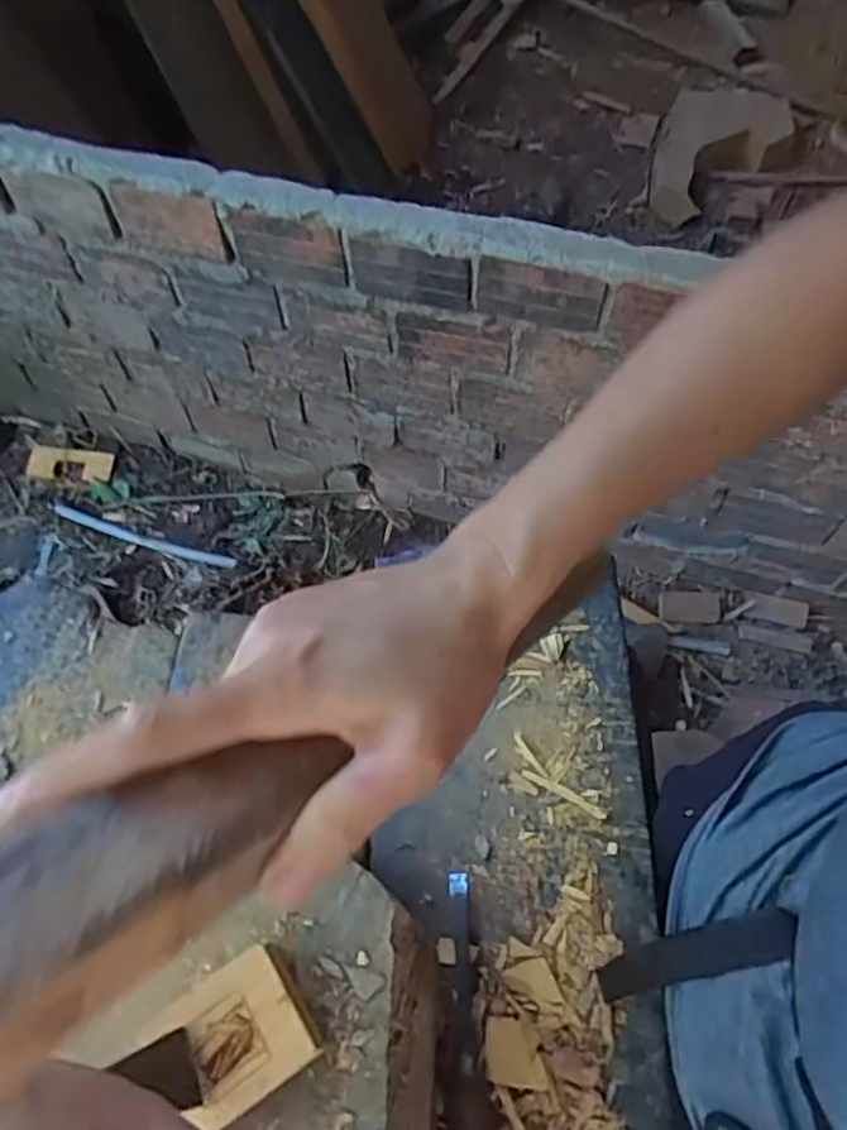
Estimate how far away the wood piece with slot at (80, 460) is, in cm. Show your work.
Opposite edges: (27, 461), (113, 470)
Physical size ≈ 18.6 cm
Size in the image = √((113 − 27)² + (470 − 461)²) = 86 px
Focal length ≈ 750 px
Depth = focal length × physical size / size in the image = 750 × 18.6 / 86 = 162.2 cm
